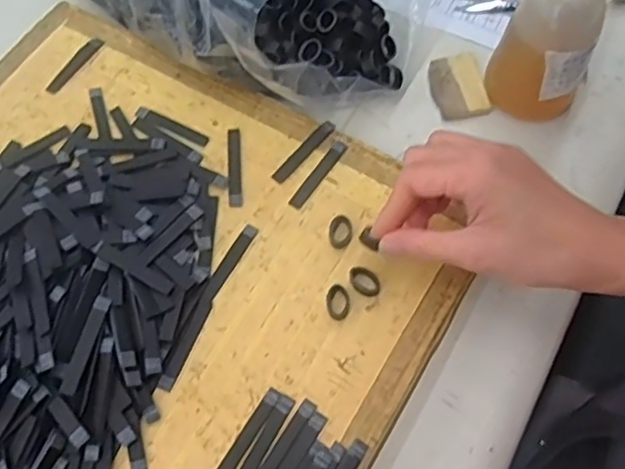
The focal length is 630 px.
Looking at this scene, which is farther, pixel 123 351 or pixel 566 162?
pixel 566 162

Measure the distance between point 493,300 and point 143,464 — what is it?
0.238m

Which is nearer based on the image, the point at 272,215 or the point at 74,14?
the point at 272,215

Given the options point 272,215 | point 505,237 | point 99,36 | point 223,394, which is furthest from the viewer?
point 99,36

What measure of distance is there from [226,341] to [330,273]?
0.079 metres

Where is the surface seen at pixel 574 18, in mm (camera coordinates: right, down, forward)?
(162, -133, 388)

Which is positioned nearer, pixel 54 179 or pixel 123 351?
pixel 123 351

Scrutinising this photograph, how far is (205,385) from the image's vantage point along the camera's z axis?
38.1cm

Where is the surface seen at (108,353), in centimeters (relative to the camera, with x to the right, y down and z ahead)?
(-12.3, 7.2, 37.7)

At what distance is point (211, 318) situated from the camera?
1.303ft

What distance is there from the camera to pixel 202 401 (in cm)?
37.7

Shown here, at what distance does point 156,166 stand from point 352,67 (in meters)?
0.158

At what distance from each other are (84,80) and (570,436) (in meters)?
0.450

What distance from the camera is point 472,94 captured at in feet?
1.545

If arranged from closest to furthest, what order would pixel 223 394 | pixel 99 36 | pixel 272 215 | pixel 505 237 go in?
1. pixel 505 237
2. pixel 223 394
3. pixel 272 215
4. pixel 99 36

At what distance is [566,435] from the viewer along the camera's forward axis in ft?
1.521

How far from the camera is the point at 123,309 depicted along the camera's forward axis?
1.272 ft

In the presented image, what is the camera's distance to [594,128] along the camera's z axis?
45.9cm

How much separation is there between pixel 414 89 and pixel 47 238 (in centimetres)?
28.7

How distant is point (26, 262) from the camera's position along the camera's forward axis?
391mm

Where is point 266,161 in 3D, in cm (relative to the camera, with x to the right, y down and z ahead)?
(-3.3, -5.2, 44.5)

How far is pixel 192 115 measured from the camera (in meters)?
0.461

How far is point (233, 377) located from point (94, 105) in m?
0.230
